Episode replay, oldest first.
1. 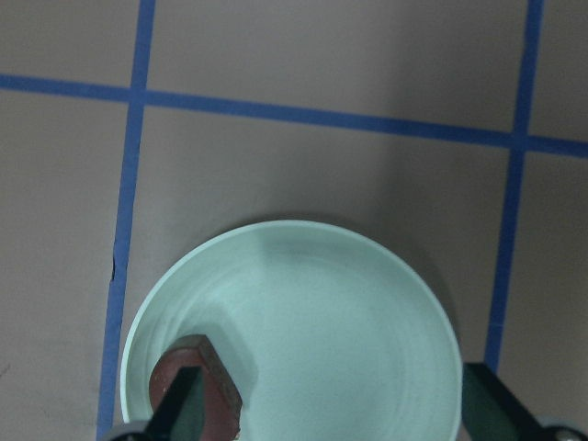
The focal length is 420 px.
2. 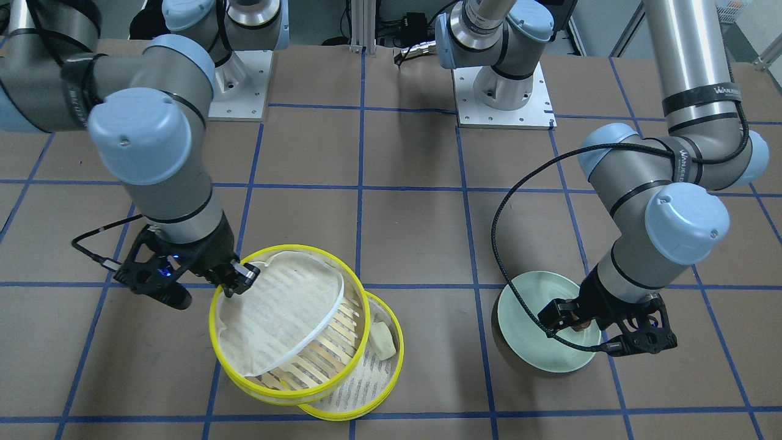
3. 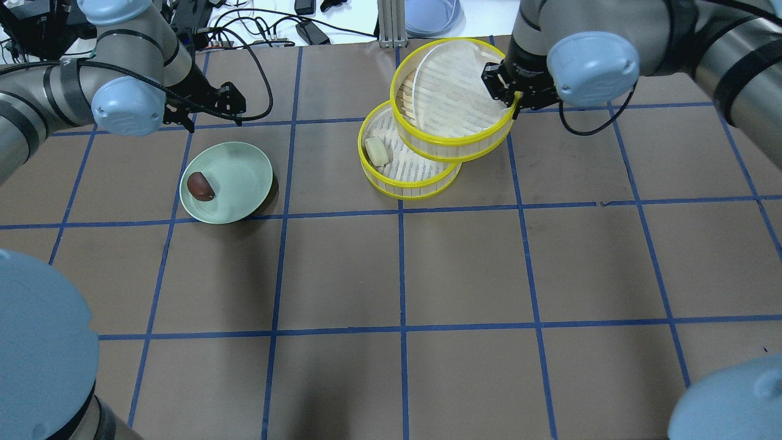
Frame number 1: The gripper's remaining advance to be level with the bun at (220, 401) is 7.1 centimeters.
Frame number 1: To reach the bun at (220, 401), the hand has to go left.
